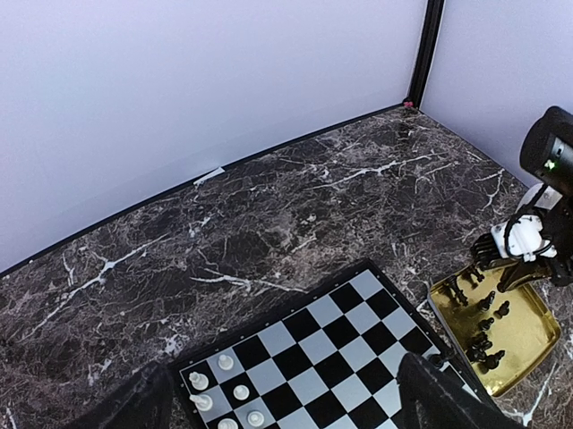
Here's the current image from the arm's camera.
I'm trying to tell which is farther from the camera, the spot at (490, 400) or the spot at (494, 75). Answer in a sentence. I think the spot at (494, 75).
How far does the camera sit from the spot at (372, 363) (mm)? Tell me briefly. Looks like 293 mm.
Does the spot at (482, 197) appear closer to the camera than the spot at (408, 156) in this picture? yes
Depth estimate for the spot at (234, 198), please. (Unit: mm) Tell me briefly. Close to 483 mm.
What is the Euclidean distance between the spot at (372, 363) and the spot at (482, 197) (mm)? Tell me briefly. Straight line: 385 mm.
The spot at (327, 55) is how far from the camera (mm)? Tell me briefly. Roughly 526 mm.
